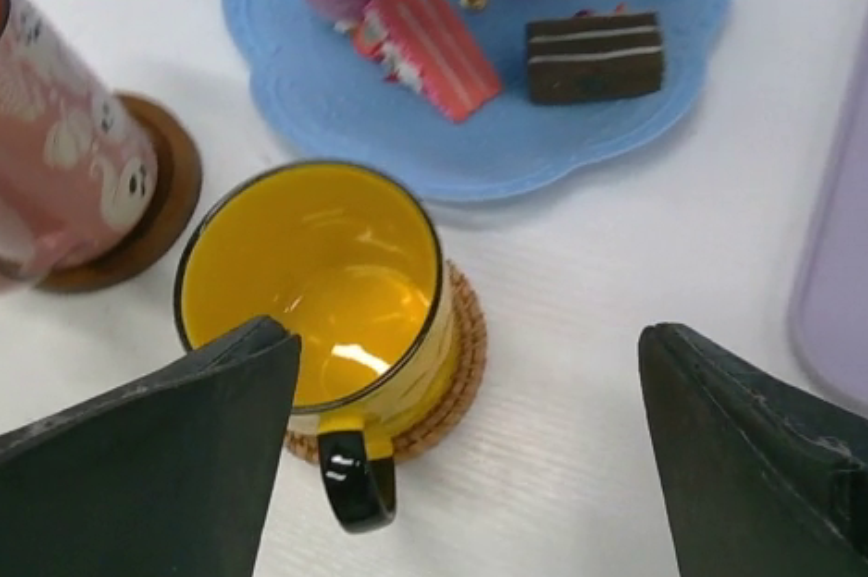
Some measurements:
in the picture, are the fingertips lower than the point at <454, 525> no
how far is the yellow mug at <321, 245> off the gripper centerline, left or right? 0.061 m to the left
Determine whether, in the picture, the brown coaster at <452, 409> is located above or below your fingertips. below
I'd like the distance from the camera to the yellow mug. 0.293 m
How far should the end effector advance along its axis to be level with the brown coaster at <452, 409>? 0.060 m
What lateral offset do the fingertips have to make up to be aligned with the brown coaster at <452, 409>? 0.008 m to the left
